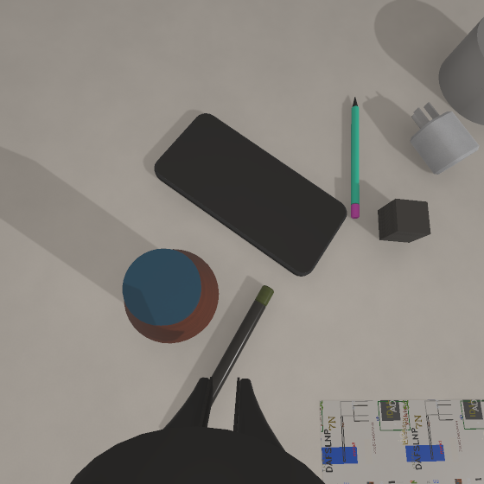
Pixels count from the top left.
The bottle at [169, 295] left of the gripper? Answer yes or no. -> Yes
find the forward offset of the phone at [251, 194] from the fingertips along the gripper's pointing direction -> 14 cm
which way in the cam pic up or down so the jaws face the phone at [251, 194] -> Up
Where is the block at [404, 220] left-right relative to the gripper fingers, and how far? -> Right: 13 cm
